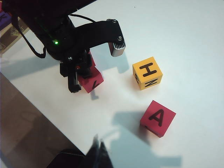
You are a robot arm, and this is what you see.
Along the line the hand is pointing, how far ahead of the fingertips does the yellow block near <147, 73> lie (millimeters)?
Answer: 246
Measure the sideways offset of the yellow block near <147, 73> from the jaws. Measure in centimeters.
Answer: right 7.7
